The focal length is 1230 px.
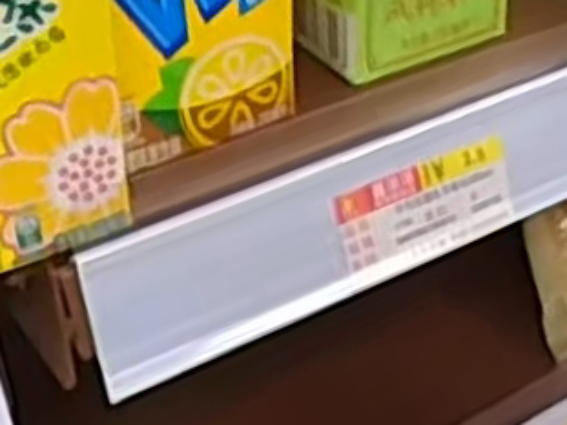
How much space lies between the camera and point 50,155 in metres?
0.32

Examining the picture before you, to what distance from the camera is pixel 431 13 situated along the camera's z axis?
1.320ft

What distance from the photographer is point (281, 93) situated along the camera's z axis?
14.76 inches

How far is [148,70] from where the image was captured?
34.5cm

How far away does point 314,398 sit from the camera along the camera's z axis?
51.9 cm

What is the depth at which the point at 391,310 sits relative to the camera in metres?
0.53

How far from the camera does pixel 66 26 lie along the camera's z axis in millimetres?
300

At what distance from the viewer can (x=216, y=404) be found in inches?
19.49
